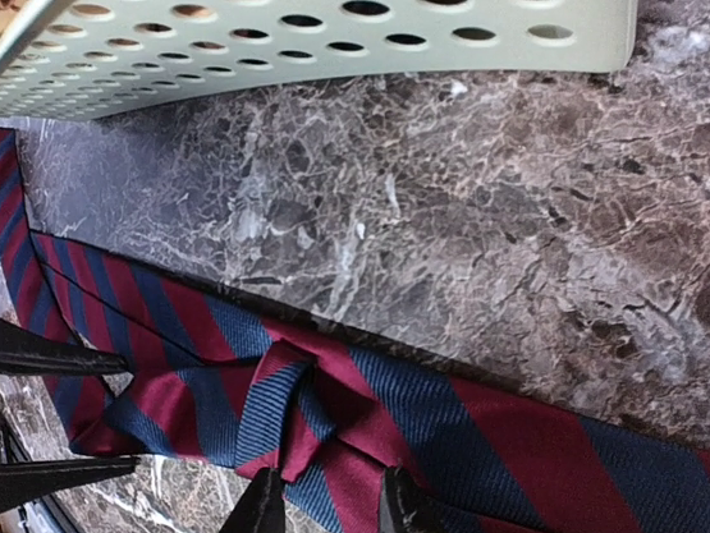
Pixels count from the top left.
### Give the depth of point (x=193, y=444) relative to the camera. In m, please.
0.135 m.

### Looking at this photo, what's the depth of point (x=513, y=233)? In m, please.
0.094 m.

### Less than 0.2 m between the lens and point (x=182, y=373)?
Yes.

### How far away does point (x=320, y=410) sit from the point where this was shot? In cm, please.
11.0 cm.

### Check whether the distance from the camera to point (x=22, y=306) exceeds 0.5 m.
No.

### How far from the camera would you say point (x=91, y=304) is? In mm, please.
198 mm.

